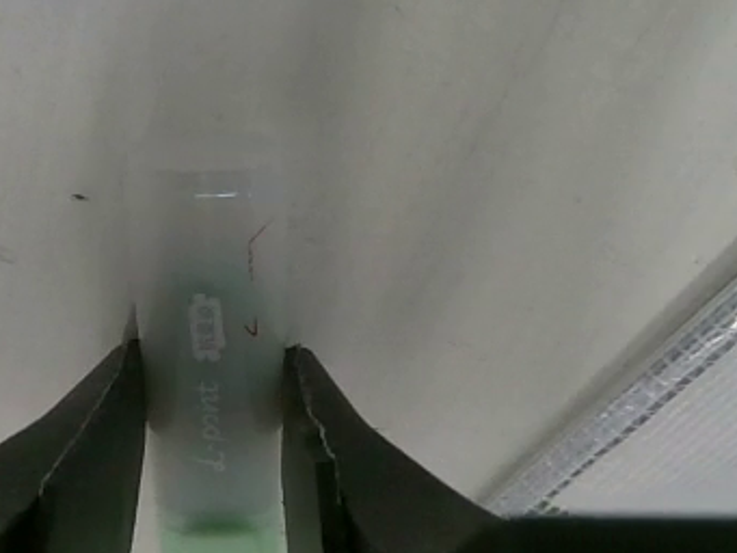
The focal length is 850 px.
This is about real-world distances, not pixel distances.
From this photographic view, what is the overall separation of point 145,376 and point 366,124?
55 millimetres

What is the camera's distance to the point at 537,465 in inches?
6.97

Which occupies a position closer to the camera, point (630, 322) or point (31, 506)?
point (31, 506)

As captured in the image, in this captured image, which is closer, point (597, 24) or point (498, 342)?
point (597, 24)

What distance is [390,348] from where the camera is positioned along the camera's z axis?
0.151m

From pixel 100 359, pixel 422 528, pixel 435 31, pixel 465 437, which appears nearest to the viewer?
pixel 422 528

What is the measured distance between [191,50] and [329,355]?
60 millimetres

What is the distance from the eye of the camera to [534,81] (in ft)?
0.411

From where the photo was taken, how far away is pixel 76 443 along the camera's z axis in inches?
3.61

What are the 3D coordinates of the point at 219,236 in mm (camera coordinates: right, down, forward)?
(-22, -6, 125)

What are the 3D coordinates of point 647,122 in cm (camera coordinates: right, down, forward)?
(4.1, -2.3, 13.3)

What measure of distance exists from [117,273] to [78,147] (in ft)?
0.075

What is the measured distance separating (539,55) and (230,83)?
4.4 cm

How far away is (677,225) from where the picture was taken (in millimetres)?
146

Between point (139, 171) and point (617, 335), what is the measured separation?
9.0 centimetres

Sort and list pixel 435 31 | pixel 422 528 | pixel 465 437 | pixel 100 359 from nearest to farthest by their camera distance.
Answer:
pixel 422 528 → pixel 435 31 → pixel 100 359 → pixel 465 437

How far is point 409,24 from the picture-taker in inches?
4.58

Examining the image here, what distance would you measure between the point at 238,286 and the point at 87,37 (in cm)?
4.3

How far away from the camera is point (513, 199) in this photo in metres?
0.137

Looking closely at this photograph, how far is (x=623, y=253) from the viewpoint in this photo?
0.148 meters

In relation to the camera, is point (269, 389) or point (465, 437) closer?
point (269, 389)

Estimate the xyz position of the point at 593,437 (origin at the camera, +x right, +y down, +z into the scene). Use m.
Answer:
(0.044, 0.032, 0.175)

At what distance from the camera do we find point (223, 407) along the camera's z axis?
14.0 centimetres
